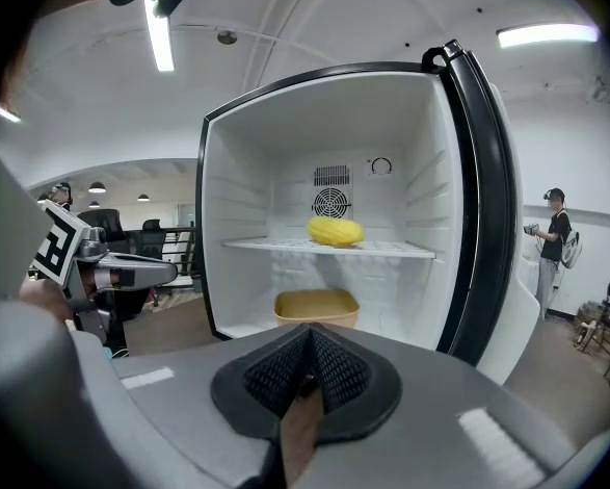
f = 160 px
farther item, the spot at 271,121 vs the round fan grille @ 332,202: The round fan grille @ 332,202.
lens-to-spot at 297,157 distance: 0.40 m.
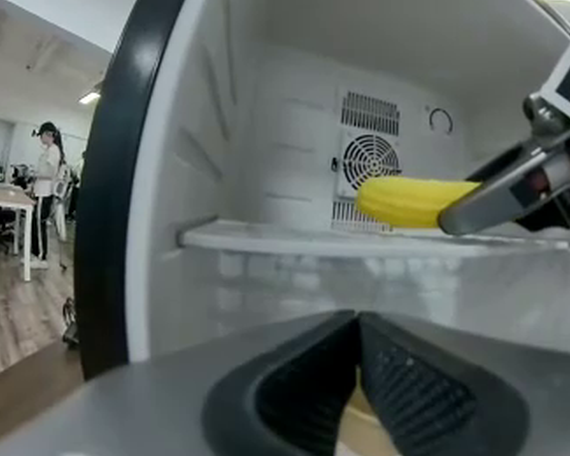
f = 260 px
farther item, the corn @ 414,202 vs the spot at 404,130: The spot at 404,130.
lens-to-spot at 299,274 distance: 0.33 m.
